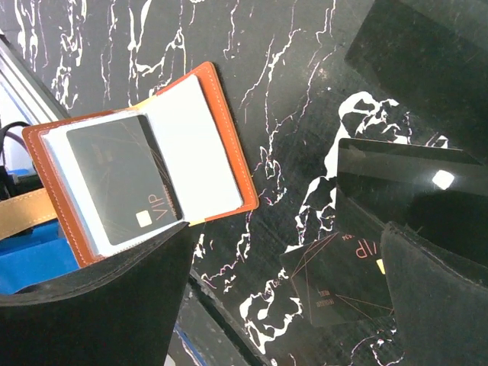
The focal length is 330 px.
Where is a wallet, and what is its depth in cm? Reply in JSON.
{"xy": [160, 107], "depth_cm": 24.7}
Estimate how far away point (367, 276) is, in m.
0.19
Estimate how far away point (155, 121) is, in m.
0.25
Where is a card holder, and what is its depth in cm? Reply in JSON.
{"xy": [203, 72], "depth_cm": 22.2}
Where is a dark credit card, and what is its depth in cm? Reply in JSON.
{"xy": [131, 159], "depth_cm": 24.1}
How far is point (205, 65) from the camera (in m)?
0.22
